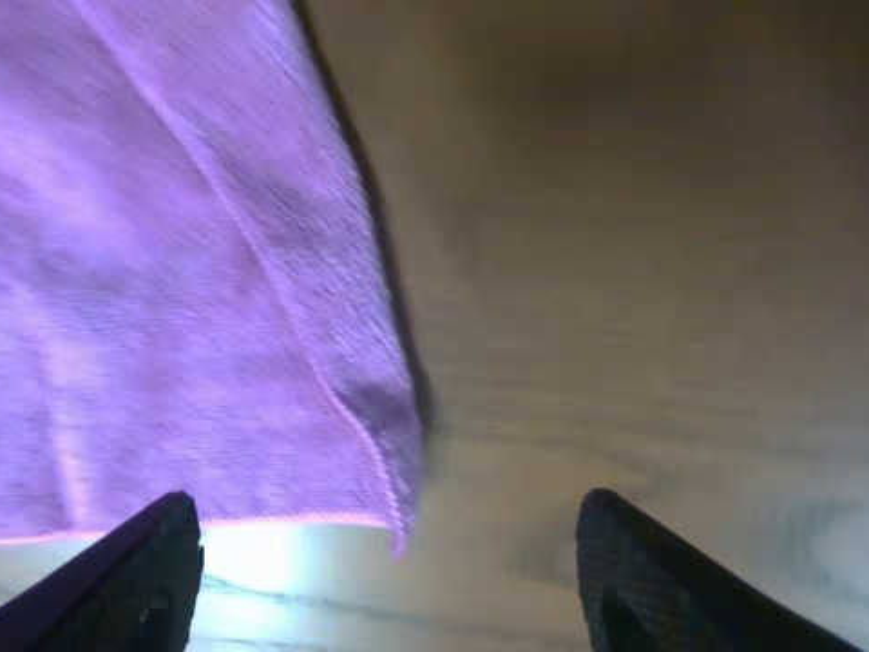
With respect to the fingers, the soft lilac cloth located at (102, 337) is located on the left.
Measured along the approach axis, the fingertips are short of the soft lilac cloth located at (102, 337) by 0.11 m.
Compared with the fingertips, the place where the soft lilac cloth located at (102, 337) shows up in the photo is higher.
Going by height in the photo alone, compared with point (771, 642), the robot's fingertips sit higher.
